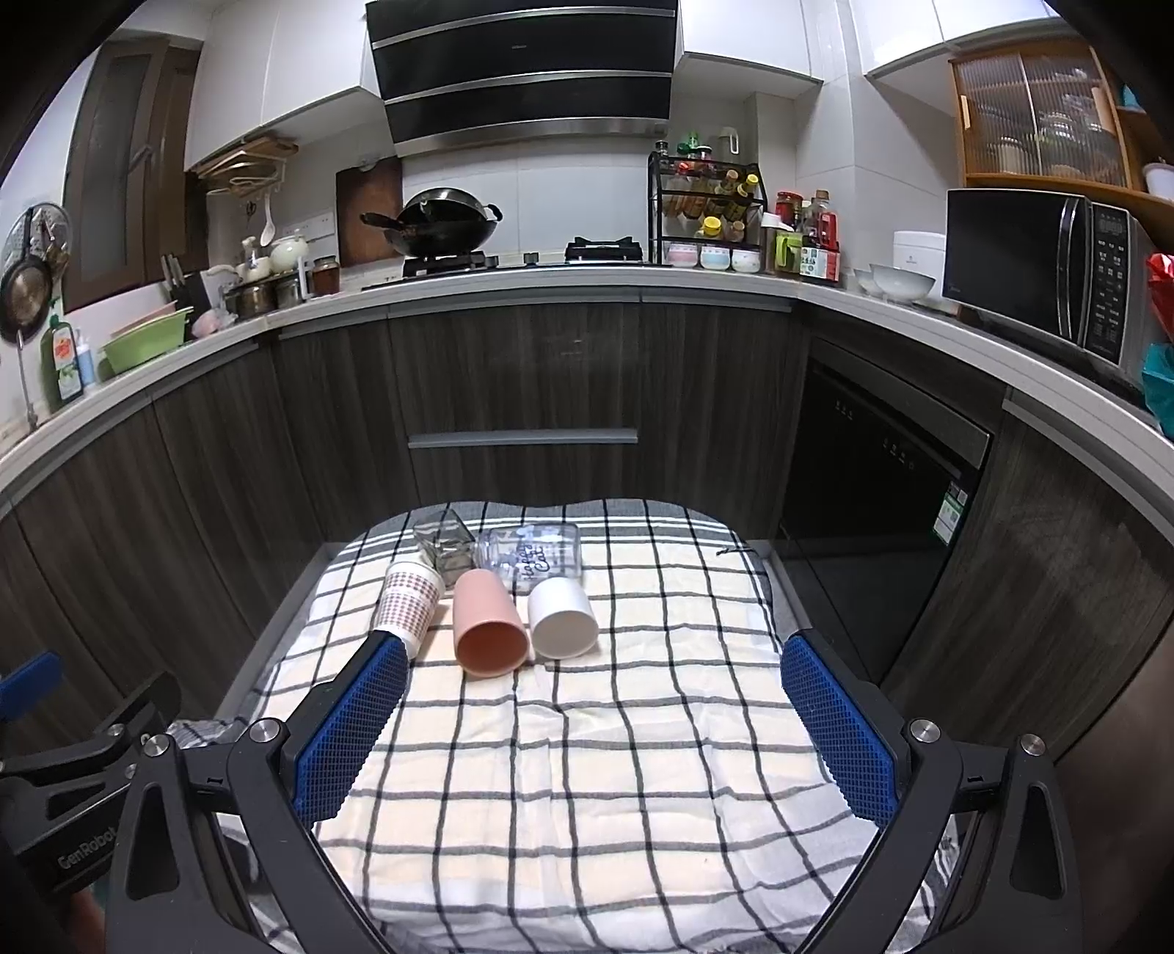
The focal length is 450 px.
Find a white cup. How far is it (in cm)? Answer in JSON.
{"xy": [562, 617], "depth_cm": 41.8}
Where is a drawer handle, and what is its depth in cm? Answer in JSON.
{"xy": [523, 439], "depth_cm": 109.1}
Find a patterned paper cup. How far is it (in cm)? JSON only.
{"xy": [409, 604], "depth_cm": 43.3}
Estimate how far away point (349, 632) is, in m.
0.457
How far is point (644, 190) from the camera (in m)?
1.219
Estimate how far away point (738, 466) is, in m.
1.126
